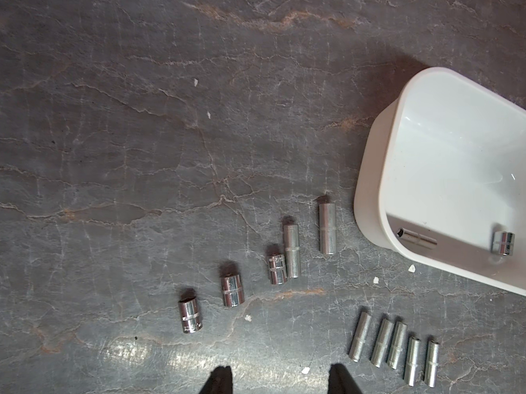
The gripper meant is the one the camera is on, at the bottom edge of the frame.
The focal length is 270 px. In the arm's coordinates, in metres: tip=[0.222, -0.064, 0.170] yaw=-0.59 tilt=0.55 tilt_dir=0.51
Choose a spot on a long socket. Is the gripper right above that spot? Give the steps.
Long socket: pixel (385, 330)
Spot straight below the gripper: (234, 291)
Gap right in the picture ≈ 0.161 m
Gap up in the picture ≈ -0.050 m
Picture right, in the arm's axes = (cos(yaw), sin(yaw)) = (cos(-0.59), sin(-0.59)) = (0.831, -0.556)
Picture up, in the arm's axes = (-sin(yaw), cos(yaw)) = (0.556, 0.831)
Move = gap right × picture right + gap up × picture up = 0.161 × (0.831, -0.556) + (-0.050) × (0.556, 0.831) = (0.106, -0.131) m
Target = tip + move = (0.222, -0.064) + (0.106, -0.131) = (0.328, -0.195) m
Length of the move = √(0.106² + (-0.131)²) = 0.169 m
Lined up (within 0.02 m)? 0.169 ≥ 0.02, so no
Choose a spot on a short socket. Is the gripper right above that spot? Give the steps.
Short socket: pixel (188, 305)
Spot straight below the gripper: (234, 291)
Gap right in the picture ≈ -0.039 m
Gap up in the picture ≈ -0.008 m
Picture right, in the arm's axes = (cos(yaw), sin(yaw)) = (cos(-0.59), sin(-0.59)) = (0.831, -0.556)
Picture up, in the arm's axes = (-sin(yaw), cos(yaw)) = (0.556, 0.831)
Move = gap right × picture right + gap up × picture up = -0.039 × (0.831, -0.556) + (-0.008) × (0.556, 0.831) = (-0.037, 0.015) m
Target = tip + move = (0.222, -0.064) + (-0.037, 0.015) = (0.185, -0.049) m
Length of the move = √((-0.037)² + 0.015²) = 0.040 m
Lined up (within 0.02 m)? 0.040 ≥ 0.02, so no
